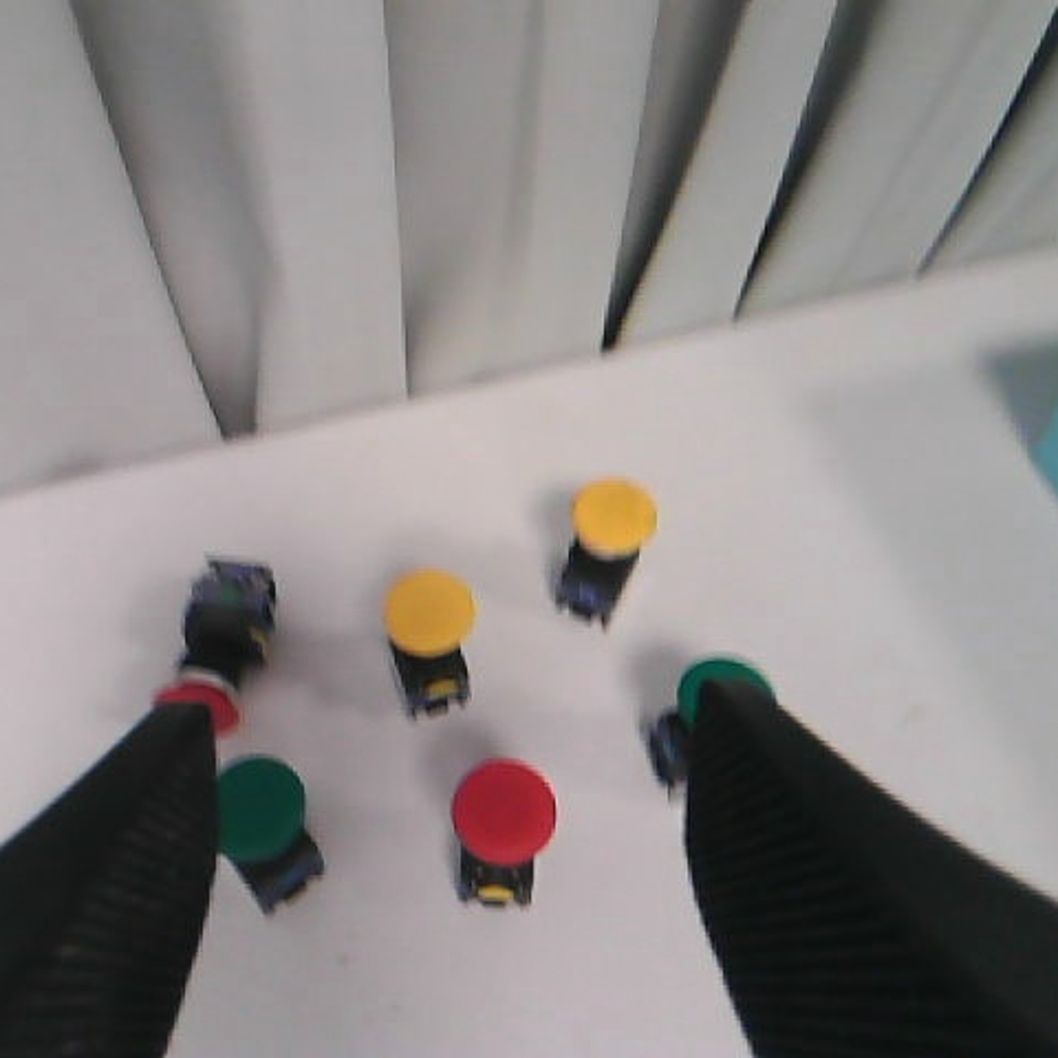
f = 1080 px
<question>How wide does the hand have to open to take the yellow button seen at (x=428, y=611)? (in millimetres) Tell me briefly.</question>
<answer>That'd be about 37 millimetres.</answer>
<question>What's the camera depth reading for the yellow button seen at (x=428, y=611)? (in millimetres) Tell me briefly.</question>
<answer>446 millimetres, roughly.</answer>
